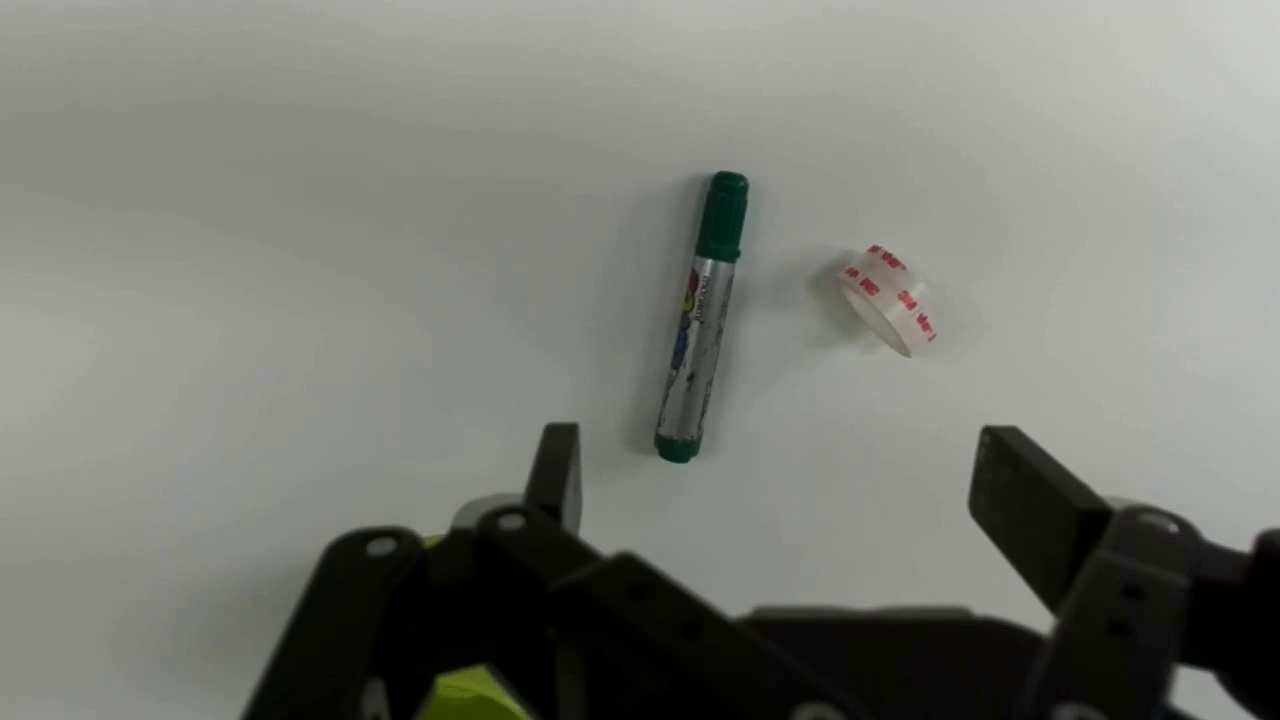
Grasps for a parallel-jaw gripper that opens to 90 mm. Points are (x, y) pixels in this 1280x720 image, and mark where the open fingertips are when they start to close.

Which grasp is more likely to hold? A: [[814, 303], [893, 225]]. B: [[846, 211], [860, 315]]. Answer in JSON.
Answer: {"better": "A", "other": "finger_hits_object"}

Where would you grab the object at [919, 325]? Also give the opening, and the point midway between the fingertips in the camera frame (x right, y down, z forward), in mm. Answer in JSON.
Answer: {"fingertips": [[838, 328], [919, 261]], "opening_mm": 42, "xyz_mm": [96, -28, 300]}

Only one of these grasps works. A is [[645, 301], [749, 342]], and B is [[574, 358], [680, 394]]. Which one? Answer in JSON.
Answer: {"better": "A", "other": "finger_hits_object"}

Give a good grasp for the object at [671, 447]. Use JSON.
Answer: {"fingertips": [[651, 310], [744, 326]]}

